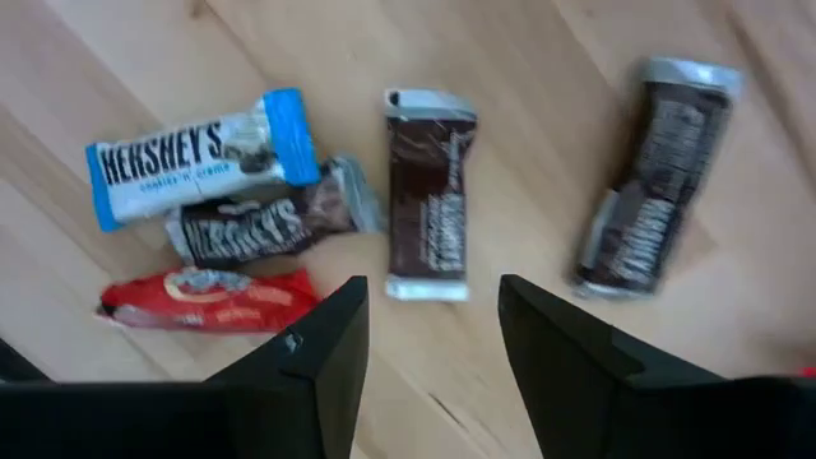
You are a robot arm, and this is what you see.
> Suppose the red bar near (207,296) was the goal and the gripper had been traveling to the right as the camera sees it. Has it stopped short or overshot?
[1] overshot
[2] stopped short
1
> Would shifting the red bar near (207,296) a little to the left in the picture bring it closer to the dark brown bar near (430,211) there?
[1] yes
[2] no
2
